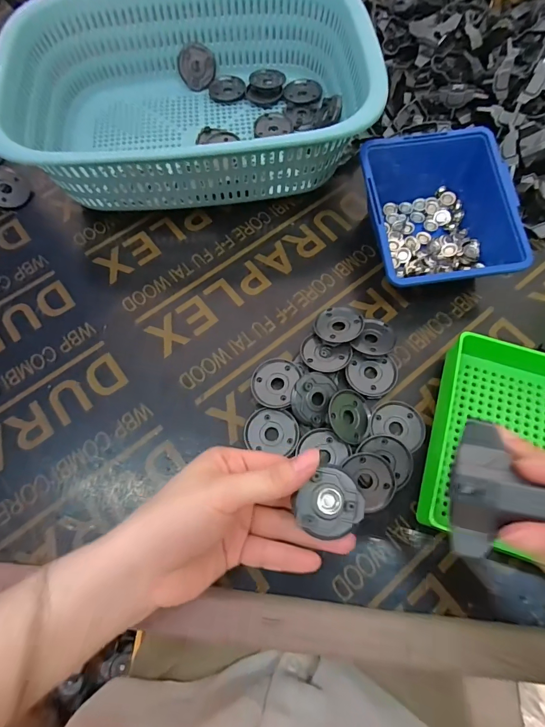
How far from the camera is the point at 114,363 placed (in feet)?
1.082

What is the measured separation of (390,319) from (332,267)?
7.6 centimetres

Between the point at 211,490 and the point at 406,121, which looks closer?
the point at 211,490

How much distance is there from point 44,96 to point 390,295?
15.60 inches

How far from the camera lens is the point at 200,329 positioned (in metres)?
0.339

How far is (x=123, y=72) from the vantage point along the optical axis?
42.4cm

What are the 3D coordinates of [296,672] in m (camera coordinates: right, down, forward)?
(0.022, 0.283, 0.343)

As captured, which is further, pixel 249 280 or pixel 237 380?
pixel 249 280

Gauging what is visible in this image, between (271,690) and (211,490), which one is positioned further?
(271,690)

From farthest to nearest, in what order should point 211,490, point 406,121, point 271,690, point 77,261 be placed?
point 406,121, point 77,261, point 271,690, point 211,490

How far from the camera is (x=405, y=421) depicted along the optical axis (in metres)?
0.299

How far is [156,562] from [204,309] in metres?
0.215

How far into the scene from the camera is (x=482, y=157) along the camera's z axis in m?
0.342

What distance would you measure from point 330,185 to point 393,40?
0.802ft

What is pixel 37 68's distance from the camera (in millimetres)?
364

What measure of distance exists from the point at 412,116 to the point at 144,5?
1.007ft

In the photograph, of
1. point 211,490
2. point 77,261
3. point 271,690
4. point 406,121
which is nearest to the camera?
point 211,490

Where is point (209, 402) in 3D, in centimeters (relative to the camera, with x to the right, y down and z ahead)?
(-5.3, 3.3, 31.4)

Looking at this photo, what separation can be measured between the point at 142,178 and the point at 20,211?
16.6 cm

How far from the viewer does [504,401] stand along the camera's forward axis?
0.975 ft

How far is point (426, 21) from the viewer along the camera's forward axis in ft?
1.490

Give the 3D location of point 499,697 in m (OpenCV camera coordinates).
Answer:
(0.512, 0.754, 0.844)

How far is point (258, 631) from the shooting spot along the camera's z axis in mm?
247
